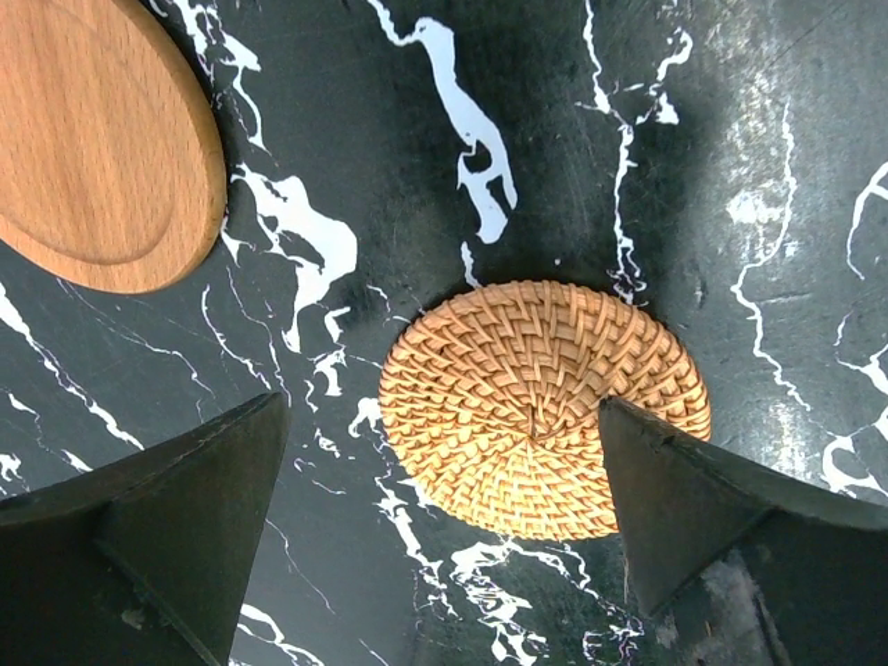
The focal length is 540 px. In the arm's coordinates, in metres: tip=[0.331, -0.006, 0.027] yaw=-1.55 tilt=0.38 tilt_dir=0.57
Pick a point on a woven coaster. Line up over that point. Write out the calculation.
Woven coaster: at (494, 385)
Where the gripper would land: (447, 384)
Offset right in the picture ≈ 0.014 m
Offset up in the picture ≈ 0.002 m
Picture right, in the arm's axes = (cos(yaw), sin(yaw)) = (cos(-1.55), sin(-1.55)) = (0.021, -1.000)
Picture up, in the arm's axes = (-sin(yaw), cos(yaw)) = (1.000, 0.021)
Move = offset right * picture right + offset up * picture up = 0.014 * (0.021, -1.000) + 0.002 * (1.000, 0.021) = (0.002, -0.014) m
Goal = tip + move = (0.331, -0.006) + (0.002, -0.014) = (0.333, -0.020) m
Length of the move = sqrt(0.002^2 + (-0.014)^2) = 0.014 m
Lined up before the move (within 0.02 m)? 0.014 < 0.02, so yes
